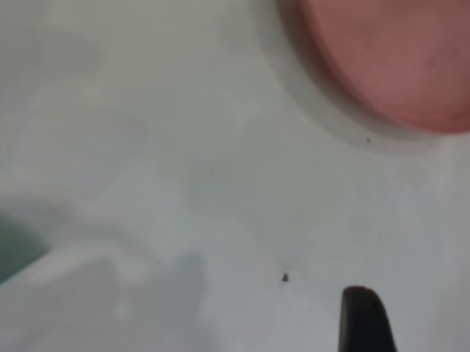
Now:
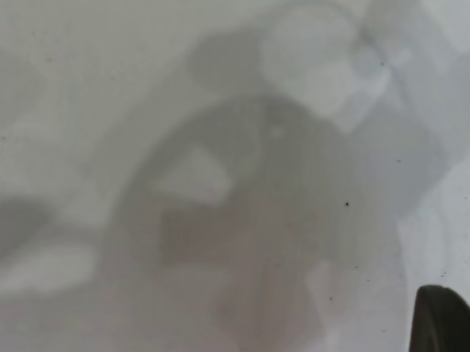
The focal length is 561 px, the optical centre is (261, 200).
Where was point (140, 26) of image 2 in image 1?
[173, 6]
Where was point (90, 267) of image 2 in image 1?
[154, 209]
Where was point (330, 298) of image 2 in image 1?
[355, 225]
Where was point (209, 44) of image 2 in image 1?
[232, 15]
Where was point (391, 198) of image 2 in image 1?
[403, 136]
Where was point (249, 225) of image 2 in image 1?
[279, 167]
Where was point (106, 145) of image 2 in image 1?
[155, 109]
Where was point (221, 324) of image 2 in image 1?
[263, 250]
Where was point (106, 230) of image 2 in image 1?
[163, 179]
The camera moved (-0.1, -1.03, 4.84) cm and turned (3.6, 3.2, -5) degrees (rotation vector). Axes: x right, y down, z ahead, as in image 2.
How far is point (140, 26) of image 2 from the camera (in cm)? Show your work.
In image 1: (173, 6)
Lens distortion: small
Without the rotation = (173, 6) rotated by (-3.6, -3.2, 5) degrees = (158, 35)
Parallax in x = 158 - 140 = 18 px
Pixels from centre = 158 - 261 = -103 px
Depth = (focal length * move right - pixels from centre * move ahead) / parallax = (561 * (-0.1) - (-103) * 4.84) / 18 = (-56.1 - (-498.52)) / 18 = 442.42 / 18 = 24.6 cm
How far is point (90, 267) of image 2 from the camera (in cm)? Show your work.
In image 1: (154, 209)
Lens distortion: small
Without the rotation = (154, 209) rotated by (-3.6, -3.2, 5) degrees = (119, 234)
Parallax in y = 234 - 267 = -33 px
Pixels from centre = 234 - 200 = 34 px
Depth = (focal length * move down - pixels from centre * move ahead) / parallax = (561 * (-1.03) - 34 * 4.84) / (-33) = (-577.83 - 164.56) / (-33) = -742.39 / (-33) = 22.5 cm
